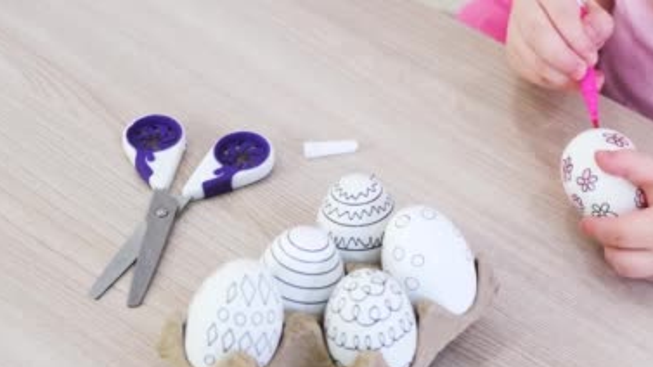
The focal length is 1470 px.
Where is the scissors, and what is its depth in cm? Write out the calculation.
Location: (165, 206)
Endpoints: (92, 296), (234, 132)
Span in pixels = sqrt((234 - 92)^2 + (296 - 132)^2) = 217 px
True span: about 12.0 cm
Depth = focal length * true span / span in pixels = 1470 * 12.0 / 217 = 81.3 cm
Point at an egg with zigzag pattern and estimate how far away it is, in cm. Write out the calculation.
Location: (357, 217)
Endpoints: (355, 173), (357, 262)
Span in pixels = sqrt((357 - 355)^2 + (262 - 173)^2) = 89 px
True span: about 4.5 cm
Depth = focal length * true span / span in pixels = 1470 * 4.5 / 89 = 74.3 cm
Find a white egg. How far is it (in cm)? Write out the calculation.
Location: (430, 258)
Endpoints: (395, 213), (468, 309)
Span in pixels = sqrt((468 - 395)^2 + (309 - 213)^2) = 121 px
True span: about 5.9 cm
Depth = focal length * true span / span in pixels = 1470 * 5.9 / 121 = 71.7 cm
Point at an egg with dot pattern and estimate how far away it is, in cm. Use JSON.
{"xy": [234, 315], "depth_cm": 68.9}
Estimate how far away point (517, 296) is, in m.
0.779
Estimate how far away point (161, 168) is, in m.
0.811
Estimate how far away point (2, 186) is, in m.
0.796
